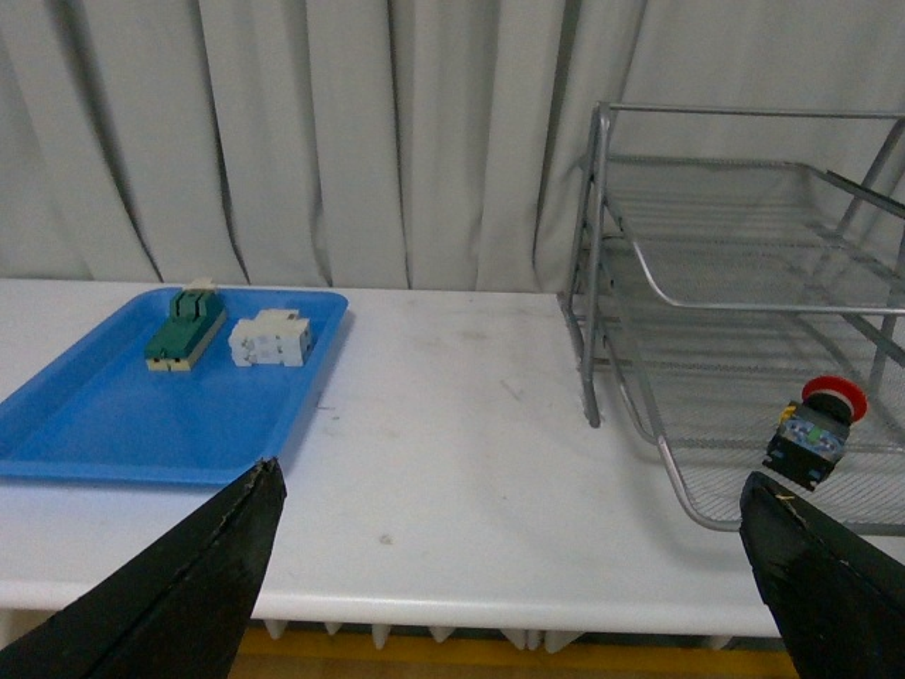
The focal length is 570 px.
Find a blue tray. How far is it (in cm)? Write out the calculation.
Pixel: (95, 418)
Endpoints: (29, 380), (322, 390)
Span in pixels = sqrt((322 - 29)^2 + (390 - 380)^2) = 293 px
Actual span ≈ 27.0 cm
Depth = focal length * actual span / span in pixels = 570 * 27.0 / 293 = 52.5 cm
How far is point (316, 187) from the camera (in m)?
0.688
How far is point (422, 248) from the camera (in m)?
0.725
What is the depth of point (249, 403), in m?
0.547
